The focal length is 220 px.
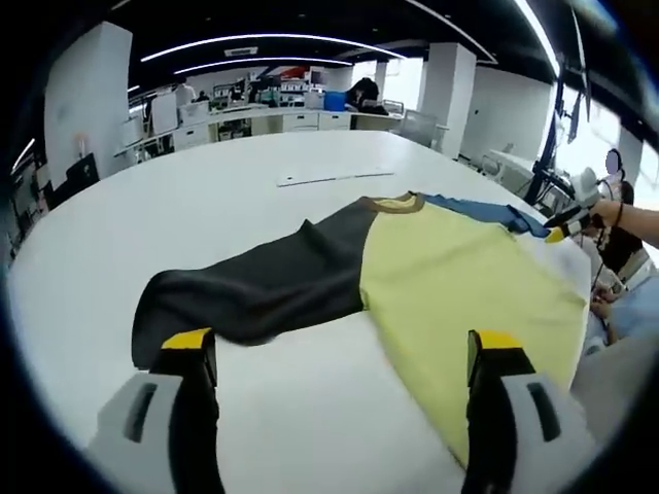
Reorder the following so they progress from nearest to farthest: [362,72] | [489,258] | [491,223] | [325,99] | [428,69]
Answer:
[489,258]
[491,223]
[325,99]
[428,69]
[362,72]

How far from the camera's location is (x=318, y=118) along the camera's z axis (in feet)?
6.75

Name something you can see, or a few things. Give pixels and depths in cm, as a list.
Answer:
- white table (207,196): 36.4 cm
- dark grey sleeve (257,288): 20.1 cm
- thin pale strip (336,177): 45.8 cm
- garment (463,278): 24.0 cm

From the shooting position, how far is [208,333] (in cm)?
8.7

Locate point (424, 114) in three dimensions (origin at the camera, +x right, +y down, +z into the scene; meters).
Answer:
(1.153, -1.747, 2.425)

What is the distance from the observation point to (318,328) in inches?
7.19

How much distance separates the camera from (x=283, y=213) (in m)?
0.33

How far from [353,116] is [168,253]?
2.93m

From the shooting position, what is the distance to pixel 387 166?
563mm

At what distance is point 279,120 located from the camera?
79.23 inches

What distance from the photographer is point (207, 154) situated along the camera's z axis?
603mm

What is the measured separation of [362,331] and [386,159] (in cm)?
56.8

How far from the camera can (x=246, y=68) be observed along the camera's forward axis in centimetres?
418.5

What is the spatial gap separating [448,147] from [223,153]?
4.36 meters

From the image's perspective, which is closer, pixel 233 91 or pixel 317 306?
pixel 317 306

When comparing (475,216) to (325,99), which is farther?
(325,99)

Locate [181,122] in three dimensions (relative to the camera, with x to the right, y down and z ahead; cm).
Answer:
(-149.8, -114.2, 141.7)

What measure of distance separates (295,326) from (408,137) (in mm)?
2935
